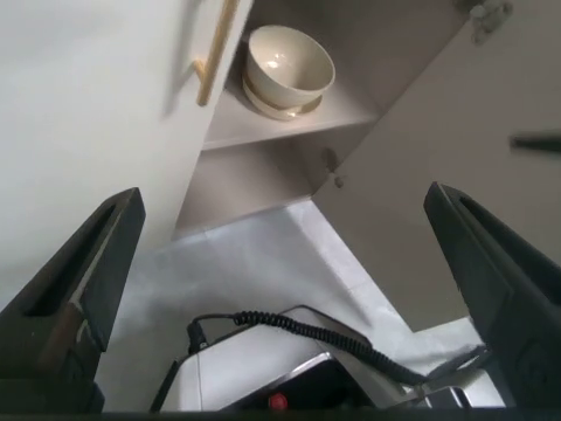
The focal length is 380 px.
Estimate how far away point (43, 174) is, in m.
0.366
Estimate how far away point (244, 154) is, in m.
0.882
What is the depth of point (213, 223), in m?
0.786
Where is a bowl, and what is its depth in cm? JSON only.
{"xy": [290, 62], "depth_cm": 61.0}
